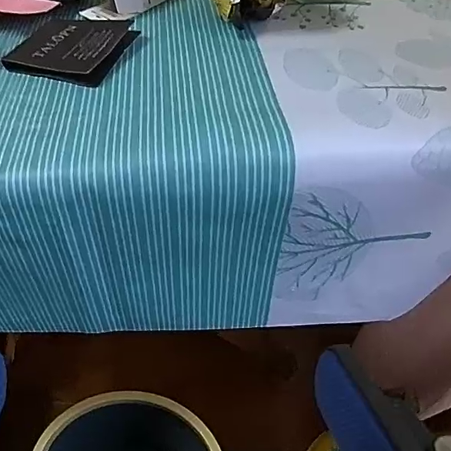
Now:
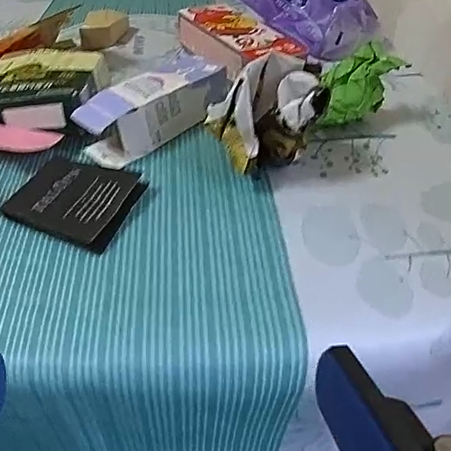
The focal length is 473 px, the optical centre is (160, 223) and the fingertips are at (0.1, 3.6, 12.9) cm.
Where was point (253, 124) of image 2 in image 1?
out of view
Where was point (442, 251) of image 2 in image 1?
[417, 87]
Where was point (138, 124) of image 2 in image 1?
out of view
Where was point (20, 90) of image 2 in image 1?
out of view
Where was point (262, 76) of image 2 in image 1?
out of view
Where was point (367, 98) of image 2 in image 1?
out of view
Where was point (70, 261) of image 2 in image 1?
[69, 94]
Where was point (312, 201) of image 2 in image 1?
[293, 44]
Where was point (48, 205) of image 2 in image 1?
[47, 52]
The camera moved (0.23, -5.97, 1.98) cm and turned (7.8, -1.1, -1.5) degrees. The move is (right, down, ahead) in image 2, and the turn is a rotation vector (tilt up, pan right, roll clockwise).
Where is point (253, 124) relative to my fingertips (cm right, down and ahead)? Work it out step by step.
Match in image 1: out of view, so can't triangulate
Depth by eye: about 25.5 cm
Right of the camera: about 5.2 cm
Down from the camera: about -5.5 cm
Offset = (right, down, depth) - fingertips = (5.2, -5.5, 25.5) - (0.1, 3.6, 12.9) = (5.1, -9.1, 12.6) cm
Between the fingers? no
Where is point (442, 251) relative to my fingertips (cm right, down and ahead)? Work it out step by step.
Match in image 1: (417, 87)
Lens distortion: too large to triangulate
Depth by eye: about 23.0 cm
Right of the camera: about 15.7 cm
Down from the camera: about 1.6 cm
Offset = (right, down, depth) - fingertips = (15.7, 1.6, 23.0) - (0.1, 3.6, 12.9) = (15.6, -2.0, 10.1) cm
Between the fingers? no
